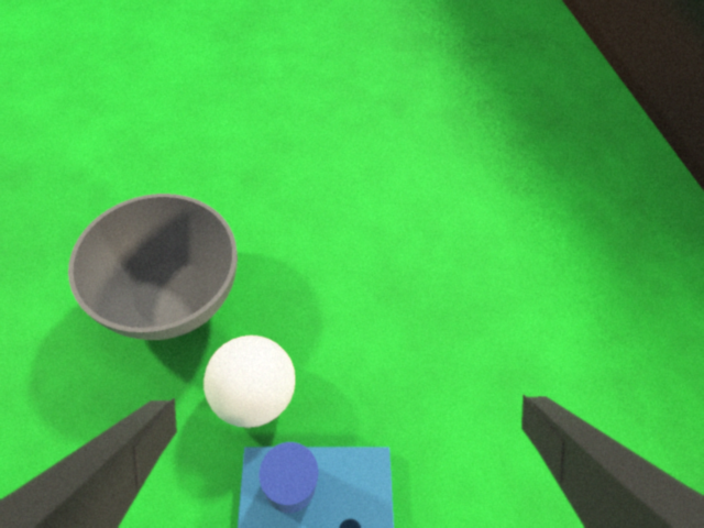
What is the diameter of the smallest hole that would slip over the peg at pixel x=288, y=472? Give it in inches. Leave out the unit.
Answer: 1.2
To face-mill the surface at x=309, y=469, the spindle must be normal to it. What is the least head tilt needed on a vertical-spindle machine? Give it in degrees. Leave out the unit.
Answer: 0
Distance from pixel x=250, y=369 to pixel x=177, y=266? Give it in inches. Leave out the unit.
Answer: 4.9
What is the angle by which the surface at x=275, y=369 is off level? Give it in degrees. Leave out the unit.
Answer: 38
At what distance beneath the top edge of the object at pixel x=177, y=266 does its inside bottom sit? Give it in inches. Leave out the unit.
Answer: 1.9
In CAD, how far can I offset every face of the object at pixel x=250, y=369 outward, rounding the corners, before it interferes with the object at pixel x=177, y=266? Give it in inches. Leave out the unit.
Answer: 0.8
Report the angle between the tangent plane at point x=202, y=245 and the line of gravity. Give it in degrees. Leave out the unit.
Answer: 34
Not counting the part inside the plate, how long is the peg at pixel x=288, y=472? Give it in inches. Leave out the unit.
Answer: 1.8
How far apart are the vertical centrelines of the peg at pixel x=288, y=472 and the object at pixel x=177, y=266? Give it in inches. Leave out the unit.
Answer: 6.3
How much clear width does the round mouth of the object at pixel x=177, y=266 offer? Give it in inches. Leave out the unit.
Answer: 3.9
